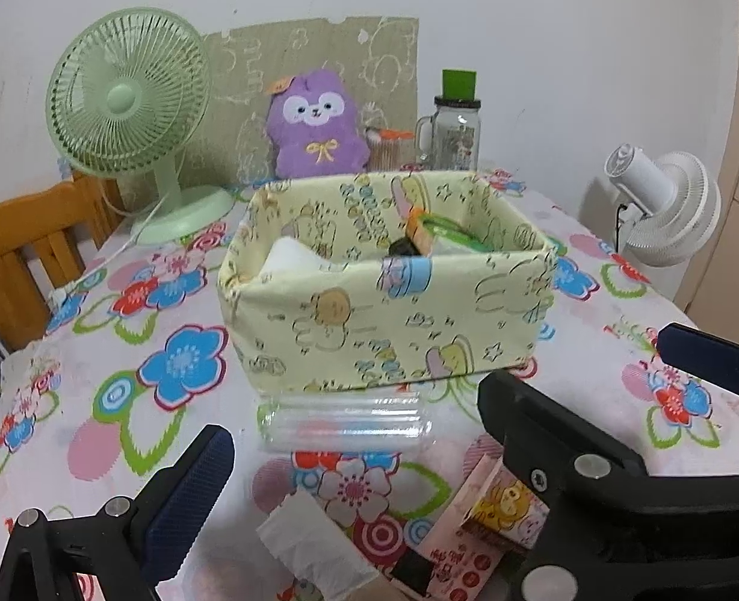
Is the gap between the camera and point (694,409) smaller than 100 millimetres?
No

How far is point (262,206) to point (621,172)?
About 677 millimetres.

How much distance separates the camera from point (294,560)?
I'd say 140 millimetres.

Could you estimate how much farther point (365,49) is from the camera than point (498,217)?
254 millimetres, approximately.

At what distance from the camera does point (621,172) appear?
Close to 578 millimetres.

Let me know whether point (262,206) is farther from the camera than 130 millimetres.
Yes

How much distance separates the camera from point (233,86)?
Around 506 millimetres.

